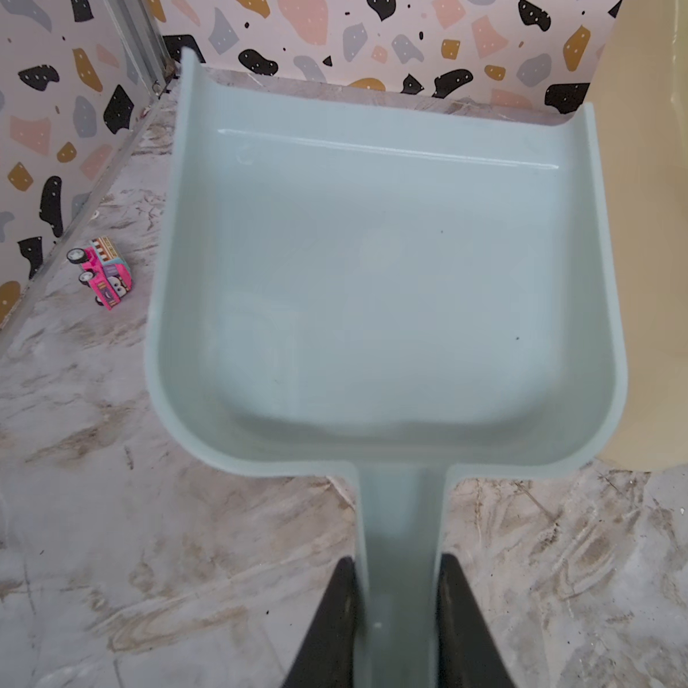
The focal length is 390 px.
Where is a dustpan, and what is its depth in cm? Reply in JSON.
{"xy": [386, 285], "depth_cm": 12.2}
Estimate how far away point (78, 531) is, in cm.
24.8
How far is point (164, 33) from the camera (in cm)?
48.0
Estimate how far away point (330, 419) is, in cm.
11.4
